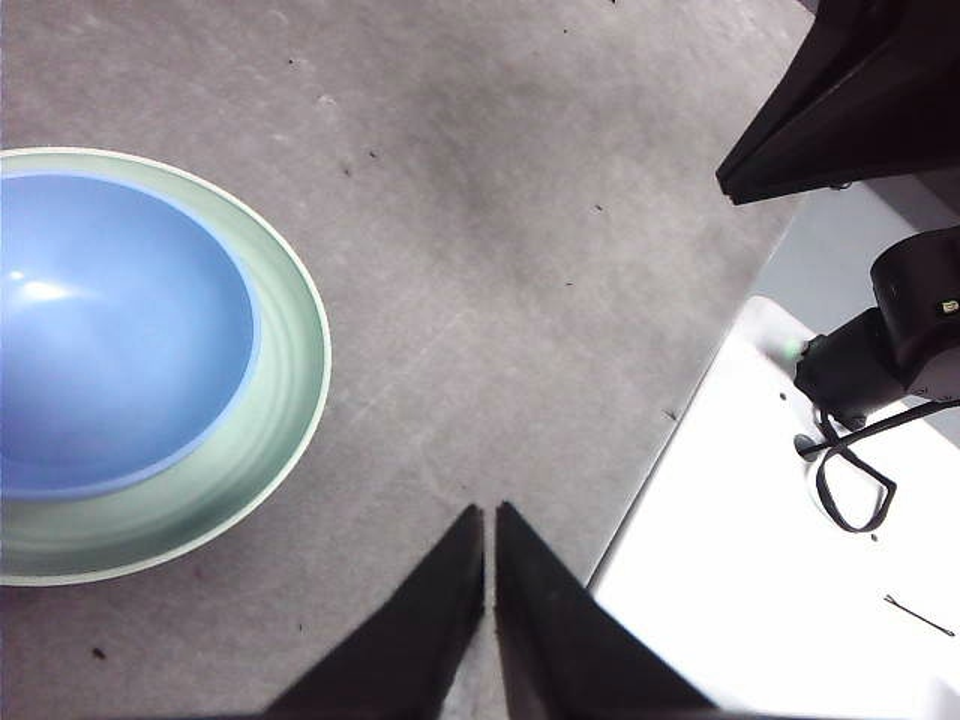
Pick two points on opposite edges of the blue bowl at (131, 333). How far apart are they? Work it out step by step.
Physical size ≈ 12.9 cm
Edge pixels: (129, 186), (129, 483)
Size in pixels = 483 − 186 = 297 px
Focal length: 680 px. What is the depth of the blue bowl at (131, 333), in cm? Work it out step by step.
Distance from the camera = focal length × physical size ÷ size in pixels = 680 × 12.9 ÷ 297 = 29.5 cm
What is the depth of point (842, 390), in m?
0.456
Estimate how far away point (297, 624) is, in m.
0.291
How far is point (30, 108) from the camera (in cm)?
34.8
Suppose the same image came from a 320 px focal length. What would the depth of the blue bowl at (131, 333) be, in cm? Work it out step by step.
Distance from the camera = focal length × physical size ÷ size in pixels = 320 × 12.9 ÷ 297 = 13.9 cm
